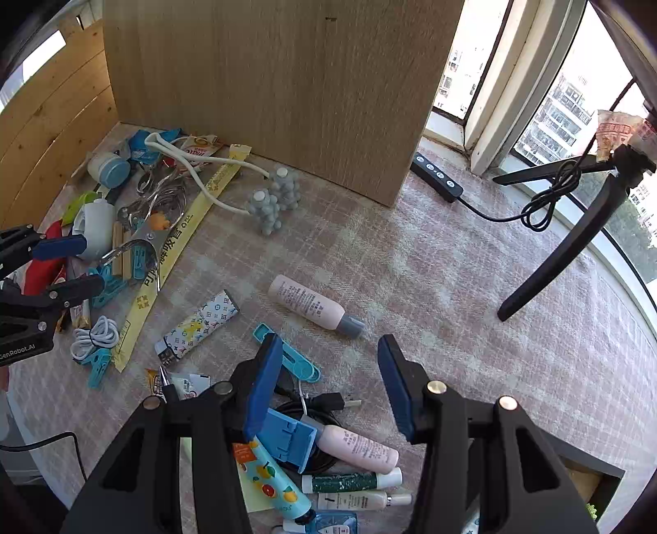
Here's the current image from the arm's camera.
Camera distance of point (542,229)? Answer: 160 millimetres.
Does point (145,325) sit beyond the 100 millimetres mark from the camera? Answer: Yes.
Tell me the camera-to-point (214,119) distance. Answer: 222 millimetres.
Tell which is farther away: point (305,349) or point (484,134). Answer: Point (484,134).
